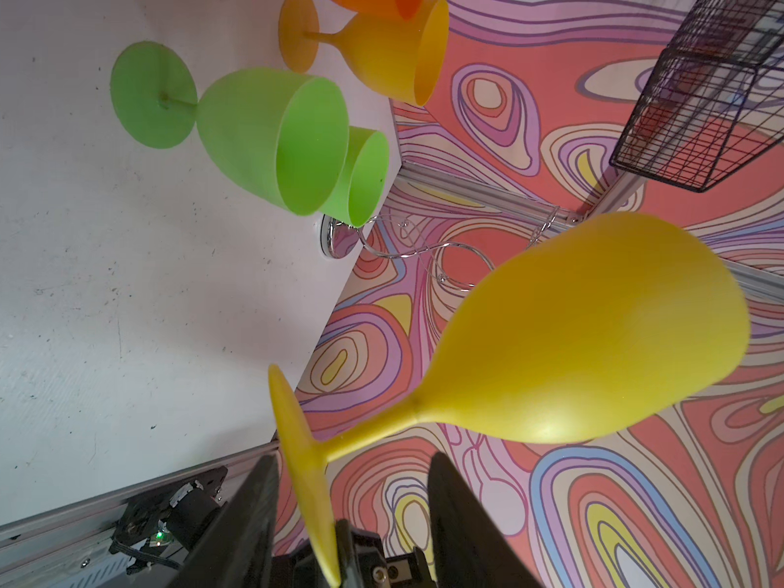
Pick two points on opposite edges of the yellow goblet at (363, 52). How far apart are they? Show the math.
Real size ≈ 18.4 cm
Edge pixels: (281, 52), (444, 52)
Apparent size = 444 − 281 = 163 px
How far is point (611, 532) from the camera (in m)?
0.600
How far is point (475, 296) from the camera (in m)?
0.145
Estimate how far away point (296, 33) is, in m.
0.382
